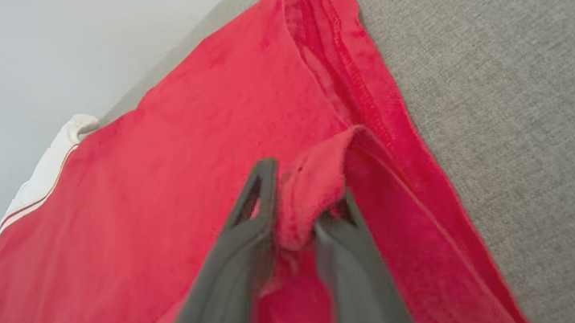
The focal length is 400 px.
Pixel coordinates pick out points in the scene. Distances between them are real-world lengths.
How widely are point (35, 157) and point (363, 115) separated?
0.642 m

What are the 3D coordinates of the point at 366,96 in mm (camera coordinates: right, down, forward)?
(34, -28, 166)

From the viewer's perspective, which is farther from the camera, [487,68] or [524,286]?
[487,68]

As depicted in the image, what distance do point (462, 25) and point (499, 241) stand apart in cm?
8.7

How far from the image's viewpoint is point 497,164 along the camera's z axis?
12.4 centimetres

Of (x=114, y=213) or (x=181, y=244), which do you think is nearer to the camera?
(x=181, y=244)

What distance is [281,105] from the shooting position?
19.7cm

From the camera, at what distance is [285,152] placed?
7.03 inches

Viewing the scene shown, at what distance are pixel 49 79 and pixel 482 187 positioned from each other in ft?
1.886

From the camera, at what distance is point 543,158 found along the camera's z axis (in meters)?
0.117

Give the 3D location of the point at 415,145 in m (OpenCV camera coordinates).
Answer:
(0.047, -0.006, 0.141)

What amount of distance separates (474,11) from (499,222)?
3.40 inches

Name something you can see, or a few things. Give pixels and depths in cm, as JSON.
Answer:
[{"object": "red garment", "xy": [180, 184], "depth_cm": 22.3}]

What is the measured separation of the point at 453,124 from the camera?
0.456 ft

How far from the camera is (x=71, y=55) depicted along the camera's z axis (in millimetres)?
517

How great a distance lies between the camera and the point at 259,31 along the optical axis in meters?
0.241

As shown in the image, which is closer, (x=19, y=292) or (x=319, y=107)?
(x=319, y=107)

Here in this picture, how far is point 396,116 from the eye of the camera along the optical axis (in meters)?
0.152
